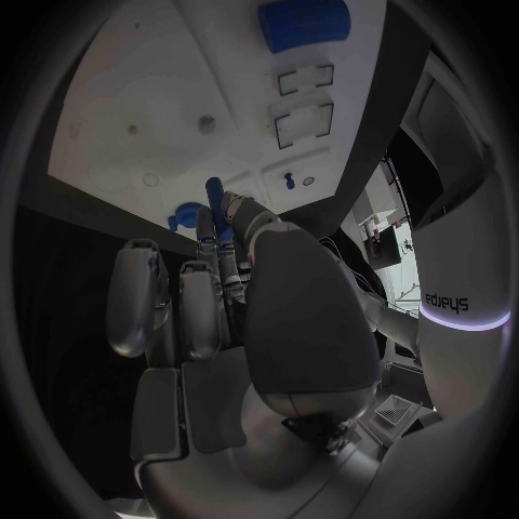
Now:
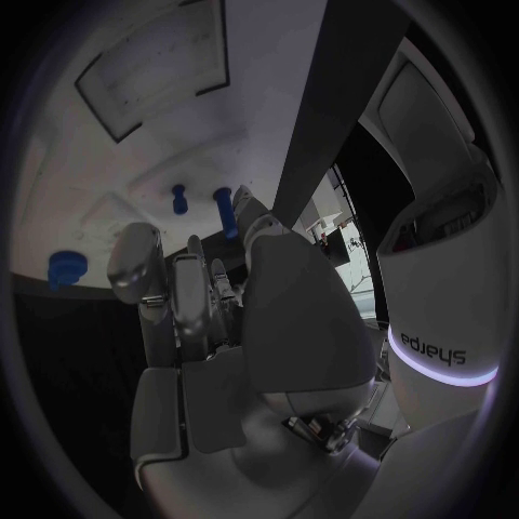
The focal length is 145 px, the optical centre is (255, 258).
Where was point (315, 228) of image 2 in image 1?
[368, 224]
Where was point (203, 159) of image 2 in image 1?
[306, 161]
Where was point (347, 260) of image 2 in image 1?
[398, 261]
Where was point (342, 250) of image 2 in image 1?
[394, 250]
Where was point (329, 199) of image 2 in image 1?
[383, 194]
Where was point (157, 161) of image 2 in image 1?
[283, 158]
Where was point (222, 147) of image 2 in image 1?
[316, 156]
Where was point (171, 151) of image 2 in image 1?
[291, 155]
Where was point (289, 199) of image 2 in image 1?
[347, 189]
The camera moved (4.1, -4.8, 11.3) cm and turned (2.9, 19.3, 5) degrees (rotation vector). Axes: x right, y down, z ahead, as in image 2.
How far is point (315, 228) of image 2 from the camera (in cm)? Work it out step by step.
In image 1: (368, 224)
Lens distortion: too large to triangulate
Depth ≈ 155.5 cm
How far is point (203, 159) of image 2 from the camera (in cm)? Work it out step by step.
In image 1: (306, 161)
Lens distortion: too large to triangulate
Depth ≈ 10.7 cm
